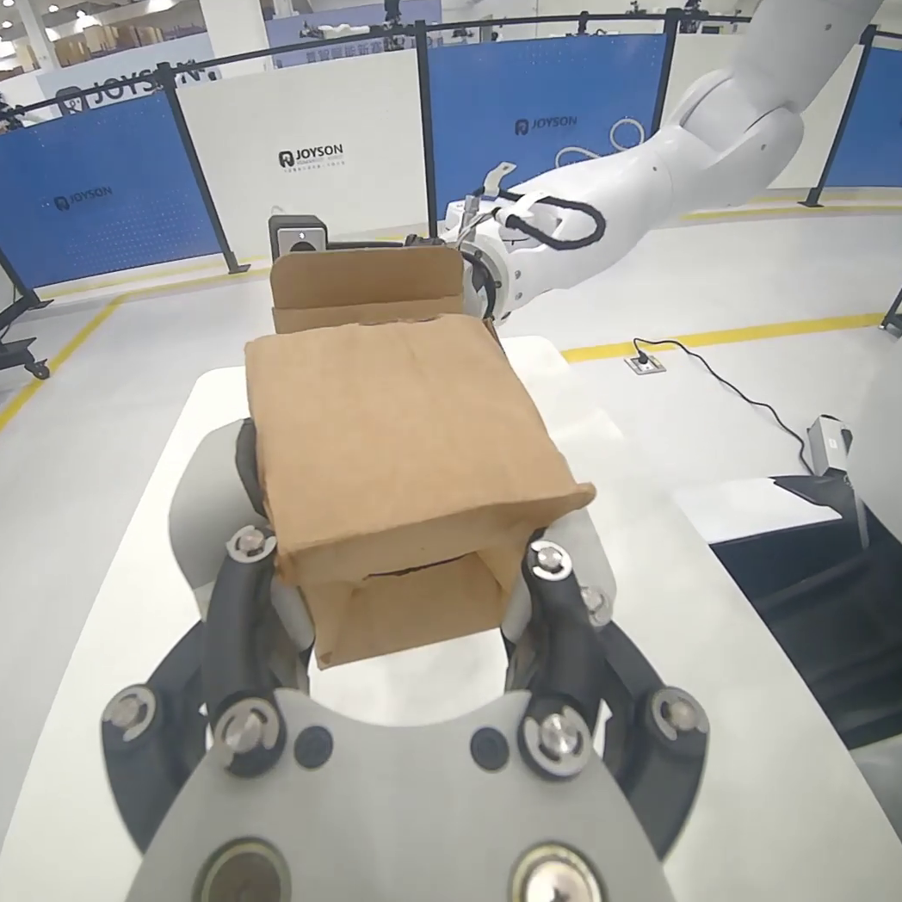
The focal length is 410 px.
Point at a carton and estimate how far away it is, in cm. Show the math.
Pixel: (396, 443)
Edge pixels: (259, 472), (536, 409)
Span in the image = √((536 − 259)² + (472 − 409)²) = 284 px
Physical span ≈ 7.0 cm
Depth = focal length × physical span / span in the image = 410 × 7.0 / 284 = 10.1 cm
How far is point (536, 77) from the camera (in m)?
2.31
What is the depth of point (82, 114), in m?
2.19
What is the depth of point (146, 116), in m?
2.25
